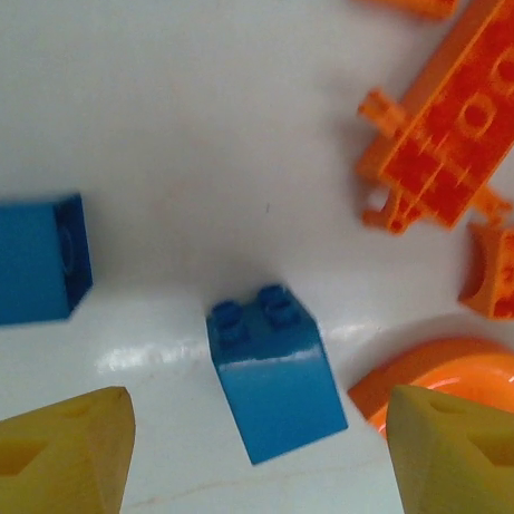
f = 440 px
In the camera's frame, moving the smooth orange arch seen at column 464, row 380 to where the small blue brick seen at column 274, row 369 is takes 0.070 m left, 0.014 m up and 0.033 m back.
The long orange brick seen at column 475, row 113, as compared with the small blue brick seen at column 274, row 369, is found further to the right in the image.
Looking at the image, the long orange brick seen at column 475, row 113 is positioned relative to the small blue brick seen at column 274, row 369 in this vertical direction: up.
